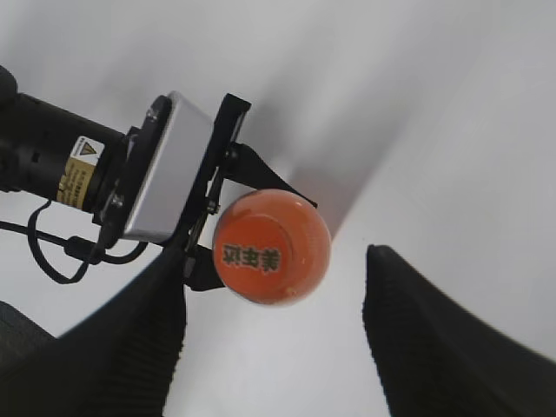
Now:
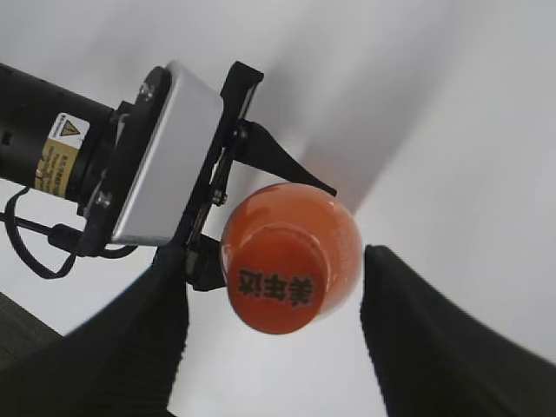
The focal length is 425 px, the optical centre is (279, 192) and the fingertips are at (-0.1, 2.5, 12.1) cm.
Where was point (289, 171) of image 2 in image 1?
[272, 184]
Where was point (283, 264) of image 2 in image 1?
[257, 239]
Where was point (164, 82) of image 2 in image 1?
[166, 107]
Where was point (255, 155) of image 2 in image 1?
[243, 171]
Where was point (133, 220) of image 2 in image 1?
[141, 217]
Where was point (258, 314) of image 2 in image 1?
[239, 276]
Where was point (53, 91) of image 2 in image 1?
[74, 119]
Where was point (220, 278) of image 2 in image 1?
[214, 279]
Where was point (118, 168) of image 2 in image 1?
[129, 176]
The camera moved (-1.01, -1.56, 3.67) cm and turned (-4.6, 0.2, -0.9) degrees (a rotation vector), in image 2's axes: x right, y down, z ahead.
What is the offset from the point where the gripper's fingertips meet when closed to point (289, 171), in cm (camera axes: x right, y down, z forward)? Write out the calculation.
Match in image 1: (272, 184)
Lens distortion: small
With the camera's turn undone = (272, 184) rotated by (4.6, -0.2, 0.9) degrees = (271, 150)
Parallax in y = 150 − 171 = -21 px
Pixels from centre = 150 − 192 = -42 px
Depth = (focal length × move down − pixels from centre × move ahead) / parallax = (425 × (-1.56) − (-42) × 3.67) / (-21) = (-663 − (-154.14)) / (-21) = -508.86 / (-21) = 24.2 cm
Right of the camera = (x − centre x) × depth / focal length = (289 − 279) × 24.2 / 425 = 0.6 cm
Down from the camera = (y − centre y) × depth / focal length = (171 − 192) × 24.2 / 425 = -1.2 cm
Offset = (right, down, depth) − fingertips = (0.6, -1.2, 24.2) − (-0.1, 2.5, 12.1) = (0.7, -3.7, 12.1) cm
Between the fingers? no
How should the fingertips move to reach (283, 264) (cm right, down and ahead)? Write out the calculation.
Match in image 1: (257, 239)
Lens distortion: small
With the camera's turn undone = (257, 239) rotated by (4.6, -0.2, 0.9) degrees = (255, 204)
Parallax in y = 204 − 264 = -60 px
Pixels from centre = 204 − 192 = 12 px
Depth = (focal length × move down − pixels from centre × move ahead) / parallax = (425 × (-1.56) − 12 × 3.67) / (-60) = (-663 − 44.04) / (-60) = -707.04 / (-60) = 11.8 cm
Right of the camera = (x − centre x) × depth / focal length = (283 − 279) × 11.8 / 425 = 0.1 cm
Down from the camera = (y − centre y) × depth / focal length = (264 − 192) × 11.8 / 425 = 2.0 cm
Offset = (right, down, depth) − fingertips = (0.1, 2.0, 11.8) − (-0.1, 2.5, 12.1) = (0.2, -0.5, -0.3) cm
Between the fingers? yes
